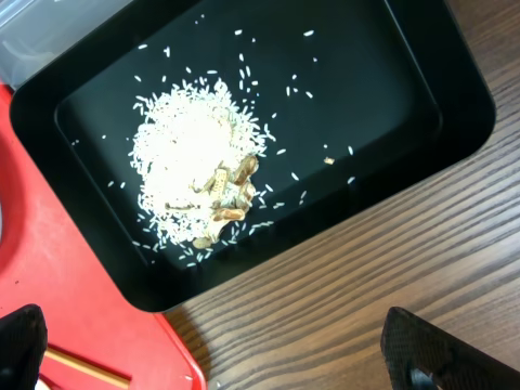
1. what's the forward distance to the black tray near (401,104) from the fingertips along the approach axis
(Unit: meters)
0.177 meters.
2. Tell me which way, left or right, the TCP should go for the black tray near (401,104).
Right.
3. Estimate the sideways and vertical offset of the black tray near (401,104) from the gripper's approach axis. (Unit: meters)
Right by 0.130 meters, then up by 0.027 meters.
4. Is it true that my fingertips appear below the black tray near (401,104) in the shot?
Yes.
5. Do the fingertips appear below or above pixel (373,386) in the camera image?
Above.
